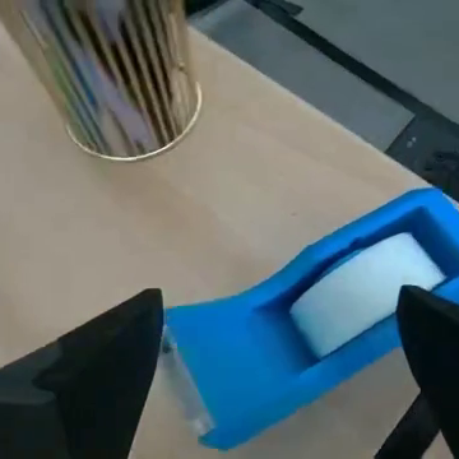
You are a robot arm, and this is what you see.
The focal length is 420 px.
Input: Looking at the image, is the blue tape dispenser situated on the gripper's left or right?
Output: Right
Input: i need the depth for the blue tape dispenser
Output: 127 mm
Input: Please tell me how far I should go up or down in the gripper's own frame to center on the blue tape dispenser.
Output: 12 mm down
